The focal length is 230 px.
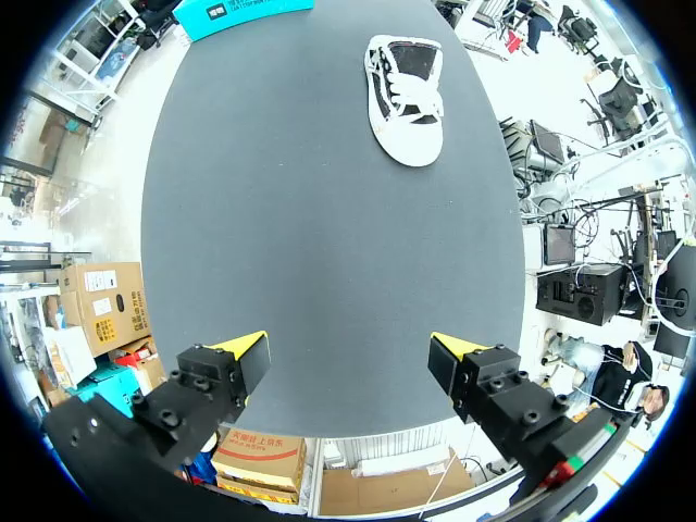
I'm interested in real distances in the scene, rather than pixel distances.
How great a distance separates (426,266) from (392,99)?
0.775ft

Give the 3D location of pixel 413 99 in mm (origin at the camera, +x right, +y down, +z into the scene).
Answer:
(80, -196, 233)

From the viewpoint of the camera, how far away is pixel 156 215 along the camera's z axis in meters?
0.30

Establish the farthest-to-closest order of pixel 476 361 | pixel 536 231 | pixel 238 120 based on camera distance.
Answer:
pixel 536 231 > pixel 238 120 > pixel 476 361

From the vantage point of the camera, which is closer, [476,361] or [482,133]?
[476,361]

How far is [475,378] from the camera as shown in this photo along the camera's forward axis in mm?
65

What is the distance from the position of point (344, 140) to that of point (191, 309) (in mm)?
360

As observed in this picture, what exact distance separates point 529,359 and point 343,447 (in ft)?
4.47

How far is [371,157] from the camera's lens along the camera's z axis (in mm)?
311

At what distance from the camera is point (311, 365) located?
311 mm

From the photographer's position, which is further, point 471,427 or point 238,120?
point 471,427

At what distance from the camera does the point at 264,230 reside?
30.8 centimetres

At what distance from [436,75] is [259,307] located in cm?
40.3

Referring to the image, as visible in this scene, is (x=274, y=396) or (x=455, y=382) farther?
(x=274, y=396)

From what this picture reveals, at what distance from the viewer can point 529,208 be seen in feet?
3.10

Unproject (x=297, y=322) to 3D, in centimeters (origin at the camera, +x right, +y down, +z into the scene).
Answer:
(-7.4, 9.5, 31.0)

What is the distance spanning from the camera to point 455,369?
80 millimetres

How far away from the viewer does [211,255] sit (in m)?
0.31

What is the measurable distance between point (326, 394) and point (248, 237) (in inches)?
10.50

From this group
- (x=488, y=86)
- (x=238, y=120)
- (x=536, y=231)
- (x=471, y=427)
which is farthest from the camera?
(x=488, y=86)

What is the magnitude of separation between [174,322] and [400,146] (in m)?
0.46

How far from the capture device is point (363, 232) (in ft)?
1.02

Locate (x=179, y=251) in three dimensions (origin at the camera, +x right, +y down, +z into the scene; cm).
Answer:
(-28.2, -0.6, 30.5)
